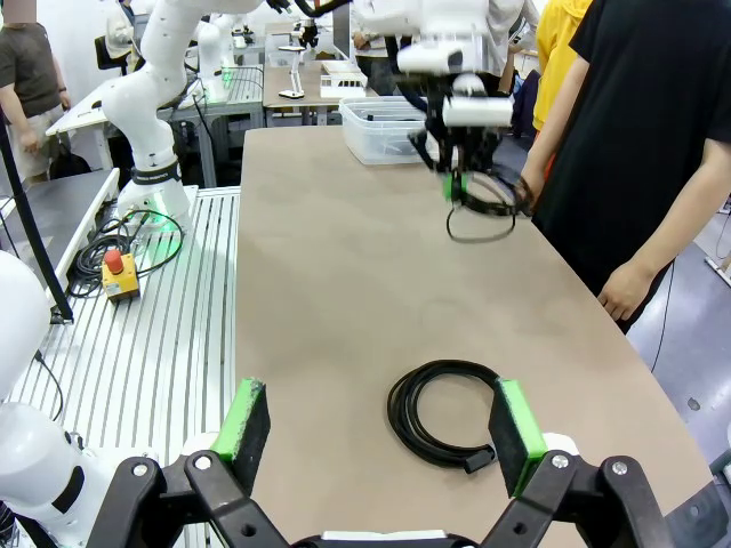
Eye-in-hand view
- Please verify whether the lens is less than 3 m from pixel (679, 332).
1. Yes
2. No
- 1. Yes
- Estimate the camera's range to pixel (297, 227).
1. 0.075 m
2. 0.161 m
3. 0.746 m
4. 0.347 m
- 3. 0.746 m
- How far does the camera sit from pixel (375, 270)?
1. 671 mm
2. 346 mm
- 1. 671 mm
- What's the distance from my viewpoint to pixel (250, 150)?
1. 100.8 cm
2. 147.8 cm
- 1. 100.8 cm
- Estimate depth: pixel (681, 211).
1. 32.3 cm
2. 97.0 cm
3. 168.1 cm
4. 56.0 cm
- 4. 56.0 cm
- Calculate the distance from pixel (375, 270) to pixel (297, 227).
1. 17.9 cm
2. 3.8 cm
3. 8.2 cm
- 1. 17.9 cm
